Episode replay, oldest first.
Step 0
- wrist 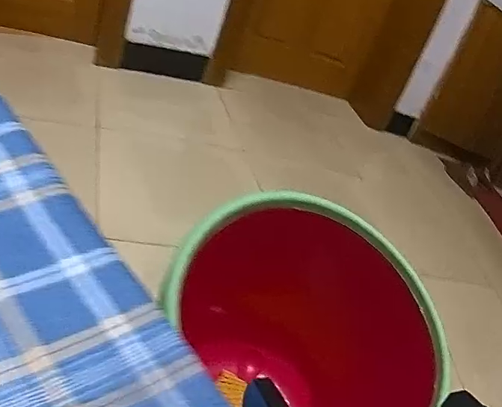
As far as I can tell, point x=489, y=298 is five feet from the camera.
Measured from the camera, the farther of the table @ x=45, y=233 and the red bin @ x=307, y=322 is the red bin.
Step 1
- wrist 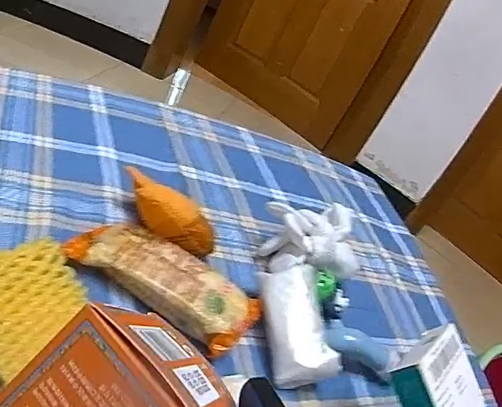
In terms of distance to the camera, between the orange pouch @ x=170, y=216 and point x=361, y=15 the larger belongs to point x=361, y=15.
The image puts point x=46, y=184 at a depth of one foot.
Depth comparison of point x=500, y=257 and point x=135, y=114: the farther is point x=500, y=257.
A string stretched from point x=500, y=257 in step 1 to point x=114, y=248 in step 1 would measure eight feet.
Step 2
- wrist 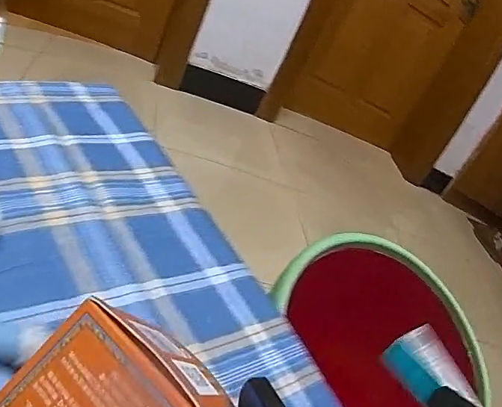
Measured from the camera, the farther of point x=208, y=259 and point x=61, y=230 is point x=208, y=259.
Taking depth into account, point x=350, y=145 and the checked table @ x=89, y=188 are seven feet apart.
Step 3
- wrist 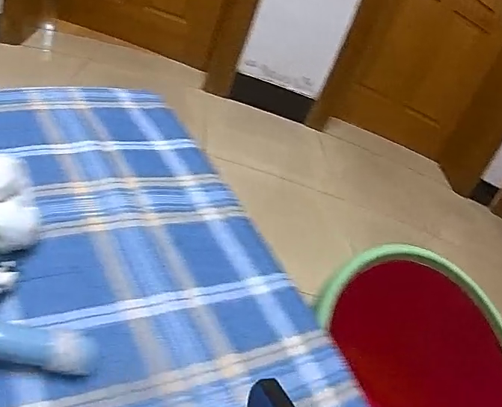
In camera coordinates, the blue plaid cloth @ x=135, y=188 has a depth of one foot.
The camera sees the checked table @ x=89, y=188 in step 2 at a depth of one foot.
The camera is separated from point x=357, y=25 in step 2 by seven feet.
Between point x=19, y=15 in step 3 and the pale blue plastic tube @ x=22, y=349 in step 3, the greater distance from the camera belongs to point x=19, y=15 in step 3.
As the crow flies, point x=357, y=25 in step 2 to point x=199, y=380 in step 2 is seven feet.
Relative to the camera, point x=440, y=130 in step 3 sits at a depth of seven feet.
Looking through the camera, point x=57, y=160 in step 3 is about one foot away.
